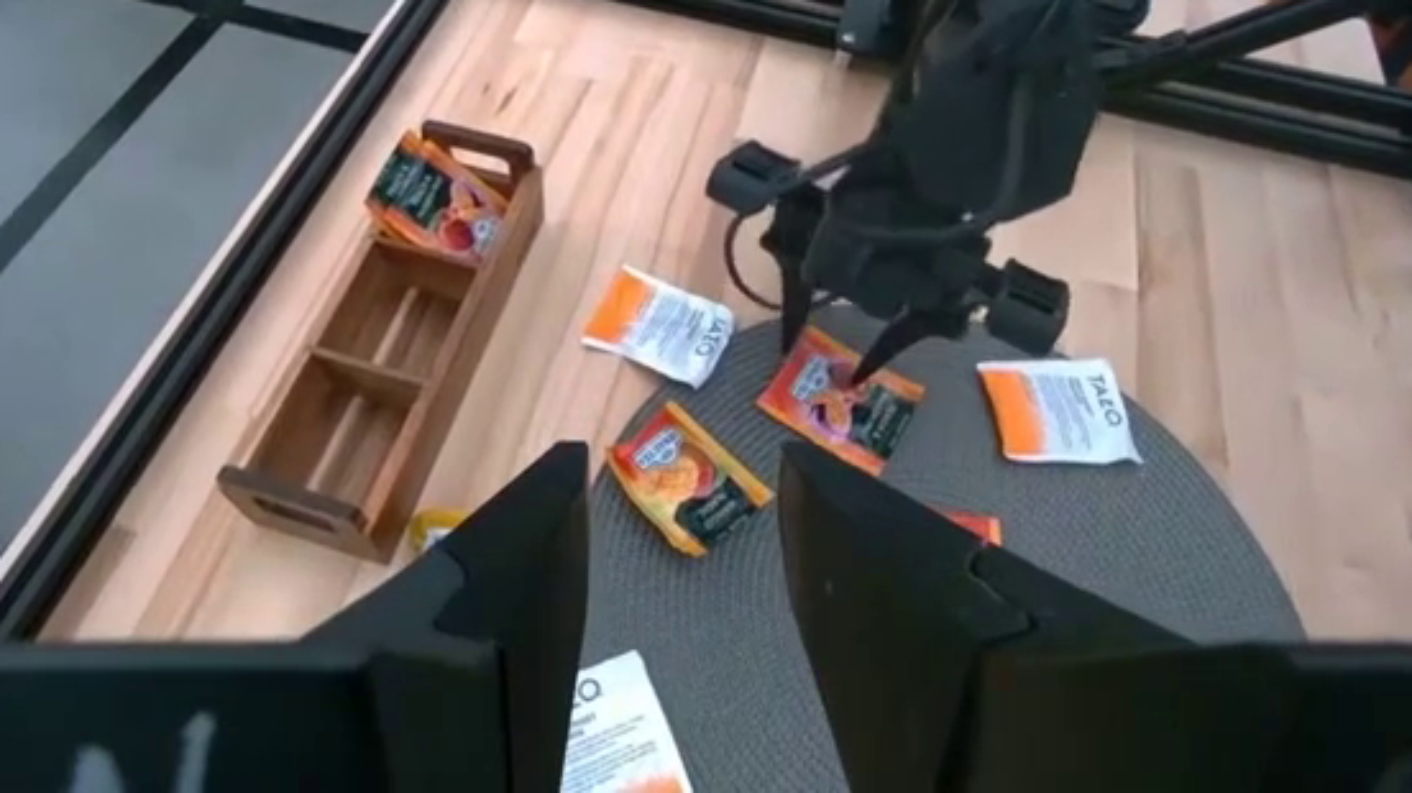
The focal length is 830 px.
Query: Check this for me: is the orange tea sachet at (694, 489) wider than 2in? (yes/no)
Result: yes
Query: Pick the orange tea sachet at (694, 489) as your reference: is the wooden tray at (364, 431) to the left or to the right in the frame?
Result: left
